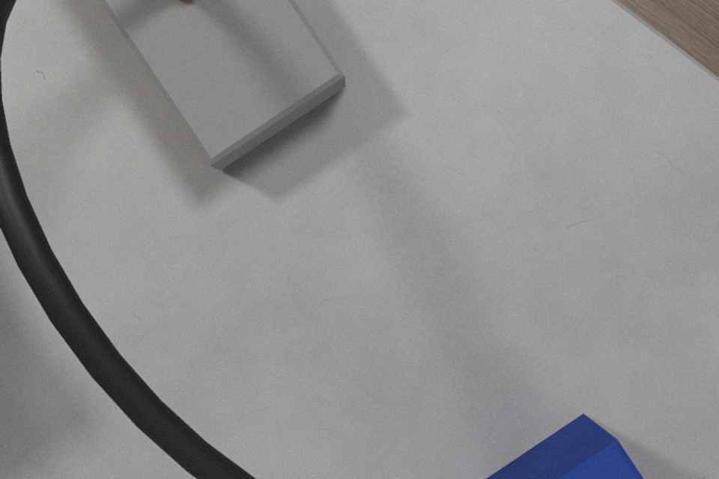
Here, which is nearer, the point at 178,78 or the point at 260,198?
the point at 178,78

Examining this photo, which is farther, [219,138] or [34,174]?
[34,174]

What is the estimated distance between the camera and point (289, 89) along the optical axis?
53.3 centimetres

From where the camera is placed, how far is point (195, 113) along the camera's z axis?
0.533 m

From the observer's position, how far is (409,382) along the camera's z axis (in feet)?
1.879

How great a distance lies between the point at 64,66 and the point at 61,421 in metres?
0.146

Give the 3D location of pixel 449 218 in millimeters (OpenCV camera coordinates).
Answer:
(37, -8, 573)

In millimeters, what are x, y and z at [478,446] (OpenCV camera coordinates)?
(49, 85, 573)

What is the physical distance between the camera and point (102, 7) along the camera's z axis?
1.880ft

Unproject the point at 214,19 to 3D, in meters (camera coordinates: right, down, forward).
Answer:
(-0.056, -0.085, 0.533)

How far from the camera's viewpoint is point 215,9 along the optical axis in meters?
0.533

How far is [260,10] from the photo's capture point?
533mm

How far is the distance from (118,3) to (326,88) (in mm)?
86

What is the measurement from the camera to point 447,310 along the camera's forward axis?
22.54 inches

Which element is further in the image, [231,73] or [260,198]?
[260,198]

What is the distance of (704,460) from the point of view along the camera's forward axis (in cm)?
57.2

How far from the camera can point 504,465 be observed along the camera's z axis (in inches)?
22.54

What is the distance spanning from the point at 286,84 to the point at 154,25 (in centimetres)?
5.5

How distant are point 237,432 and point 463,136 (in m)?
0.153

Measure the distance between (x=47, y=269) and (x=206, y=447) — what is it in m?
0.067
